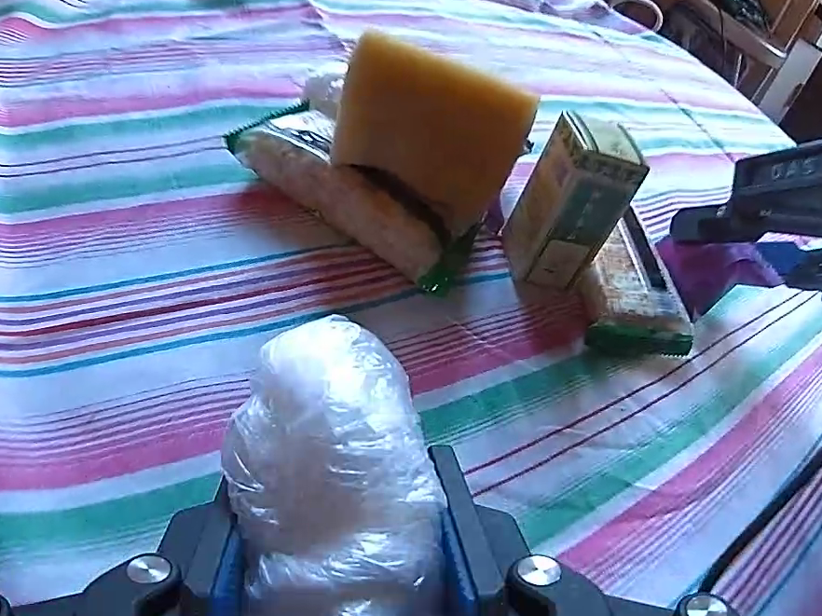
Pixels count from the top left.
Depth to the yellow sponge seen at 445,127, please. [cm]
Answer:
18.6
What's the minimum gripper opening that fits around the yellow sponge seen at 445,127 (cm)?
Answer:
6.5
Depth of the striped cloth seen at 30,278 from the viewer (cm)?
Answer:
18.2
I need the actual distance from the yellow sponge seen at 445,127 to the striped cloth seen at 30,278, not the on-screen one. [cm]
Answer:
15.4
